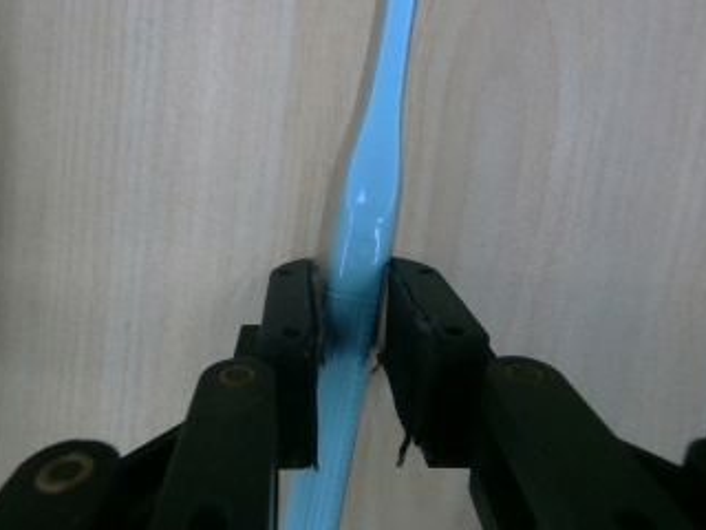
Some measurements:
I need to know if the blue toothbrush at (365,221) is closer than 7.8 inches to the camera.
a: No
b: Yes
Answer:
b: Yes
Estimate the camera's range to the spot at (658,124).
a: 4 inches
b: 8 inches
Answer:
a: 4 inches
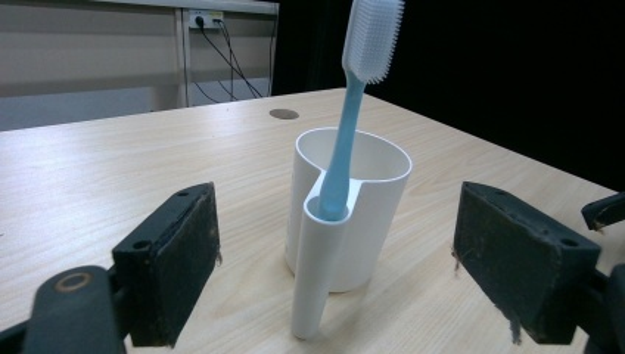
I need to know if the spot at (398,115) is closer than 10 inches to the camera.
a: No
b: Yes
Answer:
a: No
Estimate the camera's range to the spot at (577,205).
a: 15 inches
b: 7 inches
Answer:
a: 15 inches
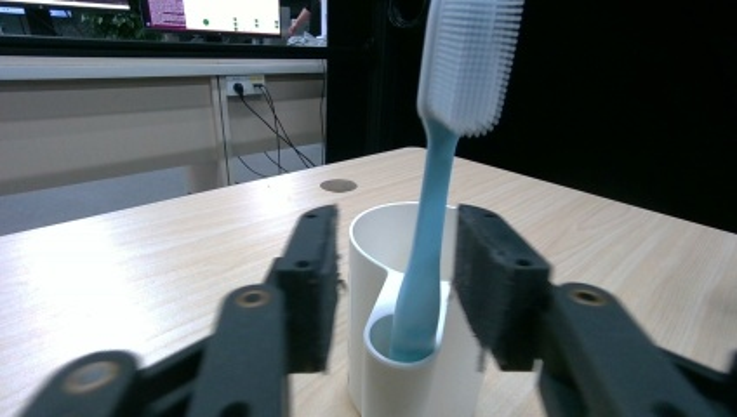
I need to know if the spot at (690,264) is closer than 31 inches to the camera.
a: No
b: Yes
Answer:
b: Yes
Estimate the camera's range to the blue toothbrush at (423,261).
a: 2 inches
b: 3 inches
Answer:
b: 3 inches
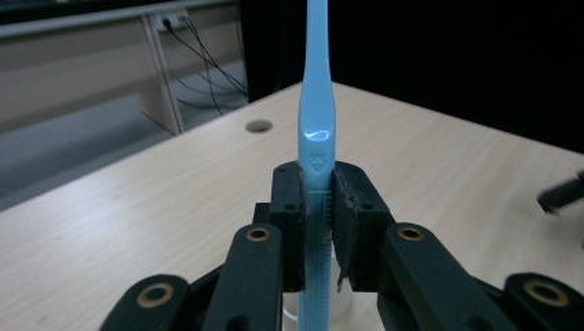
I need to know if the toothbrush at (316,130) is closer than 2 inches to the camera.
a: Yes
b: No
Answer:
b: No
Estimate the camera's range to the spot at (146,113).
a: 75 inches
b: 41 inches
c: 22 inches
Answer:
a: 75 inches
